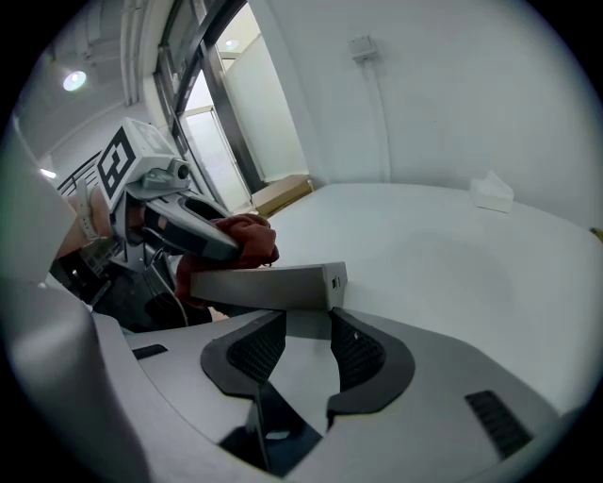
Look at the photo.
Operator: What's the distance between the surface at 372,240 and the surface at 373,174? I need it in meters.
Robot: 0.393 meters.
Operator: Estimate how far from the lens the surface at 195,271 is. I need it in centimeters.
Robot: 12.0 centimeters.
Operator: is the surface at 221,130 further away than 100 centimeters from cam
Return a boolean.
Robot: True
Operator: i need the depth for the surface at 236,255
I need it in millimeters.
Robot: 133 millimeters.
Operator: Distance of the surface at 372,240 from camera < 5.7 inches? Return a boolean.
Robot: False
